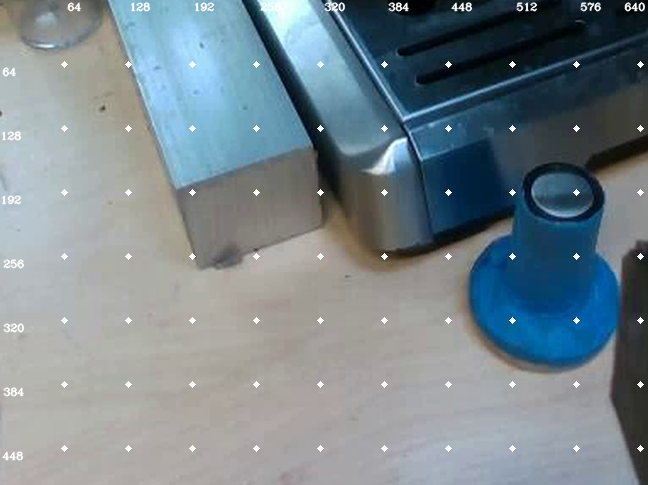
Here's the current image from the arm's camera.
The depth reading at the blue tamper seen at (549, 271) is 323 millimetres.
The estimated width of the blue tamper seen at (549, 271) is 47 millimetres.
